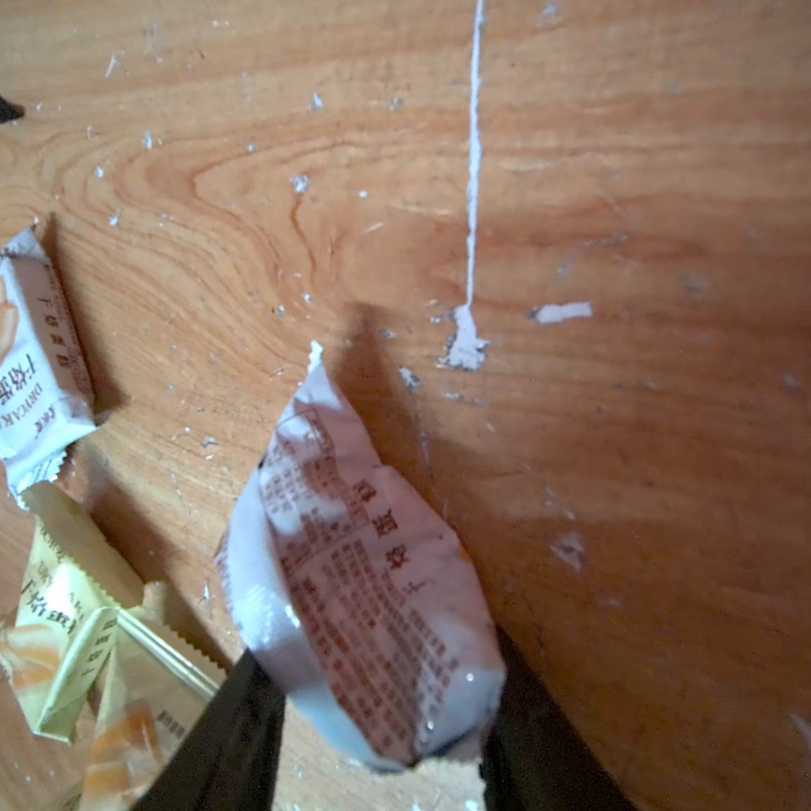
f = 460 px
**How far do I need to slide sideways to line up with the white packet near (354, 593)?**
left by 0.005 metres

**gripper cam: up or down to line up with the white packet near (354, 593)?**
up

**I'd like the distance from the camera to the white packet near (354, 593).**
0.077 metres

